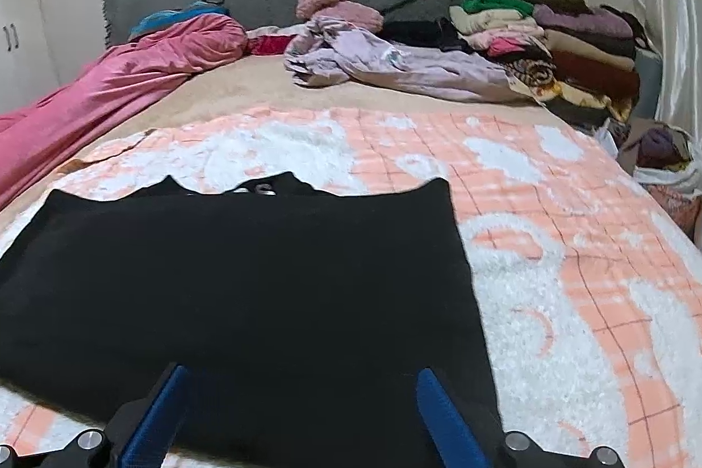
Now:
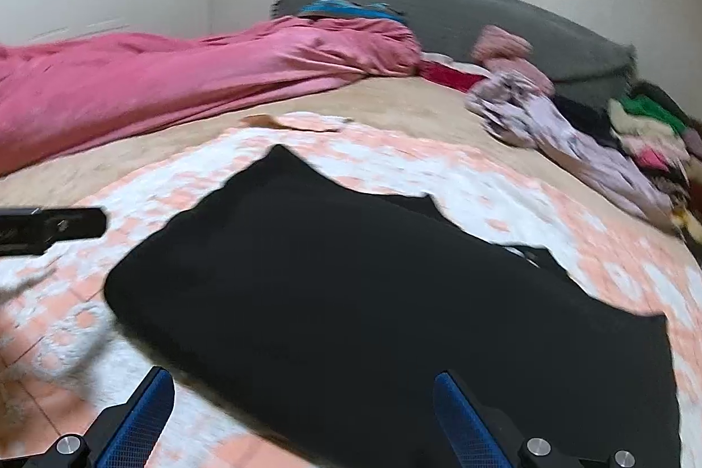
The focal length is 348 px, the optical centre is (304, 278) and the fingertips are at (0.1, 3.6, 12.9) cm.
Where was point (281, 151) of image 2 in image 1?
[56, 194]
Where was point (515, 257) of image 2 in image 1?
[242, 195]
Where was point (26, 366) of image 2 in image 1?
out of view
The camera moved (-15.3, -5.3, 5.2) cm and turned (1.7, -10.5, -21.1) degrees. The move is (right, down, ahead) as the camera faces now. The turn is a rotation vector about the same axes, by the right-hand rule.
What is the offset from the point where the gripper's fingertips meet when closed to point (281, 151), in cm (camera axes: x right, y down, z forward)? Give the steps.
Same point in image 1: (56, 194)
Lens distortion: too large to triangulate
Depth ≈ 31.2 cm
Right of the camera ≈ -2.1 cm
Down from the camera ≈ -11.9 cm
Offset = (right, down, depth) − fingertips = (-2.1, -11.9, 31.2) − (0.1, 3.6, 12.9) = (-2.2, -15.5, 18.3) cm
Between the fingers? no
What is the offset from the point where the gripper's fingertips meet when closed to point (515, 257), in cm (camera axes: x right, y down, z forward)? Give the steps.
Same point in image 1: (242, 195)
Lens distortion: too large to triangulate
Depth ≈ 25.5 cm
Right of the camera ≈ 17.9 cm
Down from the camera ≈ -1.8 cm
Offset = (right, down, depth) − fingertips = (17.9, -1.8, 25.5) − (0.1, 3.6, 12.9) = (17.8, -5.4, 12.6) cm
Between the fingers? no
